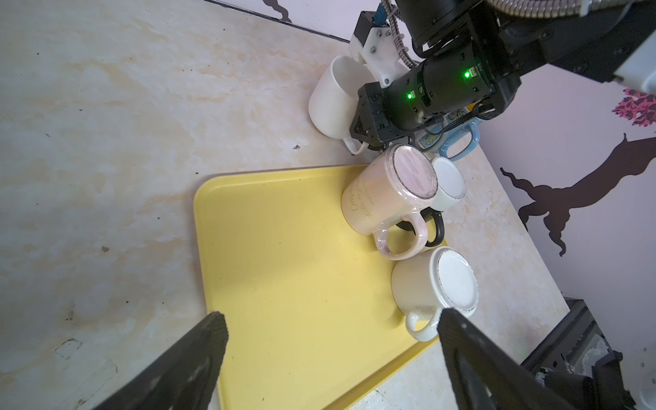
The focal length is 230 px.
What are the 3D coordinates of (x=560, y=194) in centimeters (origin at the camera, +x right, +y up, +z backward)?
(57.8, 0.3, -57.9)

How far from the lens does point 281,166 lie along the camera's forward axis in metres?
0.341

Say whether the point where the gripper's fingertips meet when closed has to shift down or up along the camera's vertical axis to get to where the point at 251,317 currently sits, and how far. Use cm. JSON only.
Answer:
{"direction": "down", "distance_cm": 7.1}

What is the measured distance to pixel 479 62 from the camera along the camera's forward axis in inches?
7.35

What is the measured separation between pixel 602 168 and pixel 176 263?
83.0 cm

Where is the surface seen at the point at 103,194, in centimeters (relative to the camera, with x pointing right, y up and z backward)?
(-23.4, 0.1, -23.4)

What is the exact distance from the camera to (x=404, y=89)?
248mm

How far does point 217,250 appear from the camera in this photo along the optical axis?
0.256 metres

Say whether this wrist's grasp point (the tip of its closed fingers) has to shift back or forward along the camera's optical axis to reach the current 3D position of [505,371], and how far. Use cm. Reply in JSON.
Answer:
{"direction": "back", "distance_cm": 2.9}

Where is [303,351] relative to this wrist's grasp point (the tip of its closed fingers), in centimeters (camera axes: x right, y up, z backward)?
(-3.1, -11.1, -16.1)

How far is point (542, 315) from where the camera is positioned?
47.0 cm

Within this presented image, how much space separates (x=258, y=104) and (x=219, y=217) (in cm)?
18.9

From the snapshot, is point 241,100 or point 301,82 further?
point 301,82

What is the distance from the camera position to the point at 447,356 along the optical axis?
90 millimetres

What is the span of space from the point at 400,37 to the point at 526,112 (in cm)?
57.9

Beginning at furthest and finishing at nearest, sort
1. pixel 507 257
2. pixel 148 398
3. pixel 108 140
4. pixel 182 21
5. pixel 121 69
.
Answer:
pixel 507 257 > pixel 182 21 > pixel 121 69 > pixel 108 140 > pixel 148 398

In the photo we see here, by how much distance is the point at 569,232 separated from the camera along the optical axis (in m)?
0.572

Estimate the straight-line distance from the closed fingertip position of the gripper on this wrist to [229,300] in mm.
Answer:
191

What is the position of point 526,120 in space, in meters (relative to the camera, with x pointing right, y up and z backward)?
(0.529, 0.192, -0.623)

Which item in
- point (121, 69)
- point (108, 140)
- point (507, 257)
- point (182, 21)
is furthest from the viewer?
point (507, 257)

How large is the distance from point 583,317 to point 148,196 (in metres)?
0.870

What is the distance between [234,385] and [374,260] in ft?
0.707

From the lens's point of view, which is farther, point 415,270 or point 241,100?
point 241,100

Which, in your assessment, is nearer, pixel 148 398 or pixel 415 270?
pixel 148 398

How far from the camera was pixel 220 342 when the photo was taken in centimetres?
9.4

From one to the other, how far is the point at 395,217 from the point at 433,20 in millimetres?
191

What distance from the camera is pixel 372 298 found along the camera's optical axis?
31.7cm
